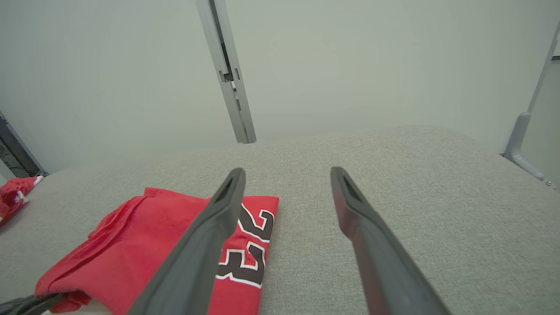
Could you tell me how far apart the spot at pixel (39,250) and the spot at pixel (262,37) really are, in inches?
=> Approx. 26.6 in.
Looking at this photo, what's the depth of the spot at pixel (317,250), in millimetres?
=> Approx. 226 mm.
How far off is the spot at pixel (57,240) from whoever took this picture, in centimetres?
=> Approx. 29.9 cm.
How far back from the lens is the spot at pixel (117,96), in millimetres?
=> Approx. 768 mm.
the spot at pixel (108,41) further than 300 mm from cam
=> Yep.
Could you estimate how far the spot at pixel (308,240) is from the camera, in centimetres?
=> Approx. 23.7 cm.
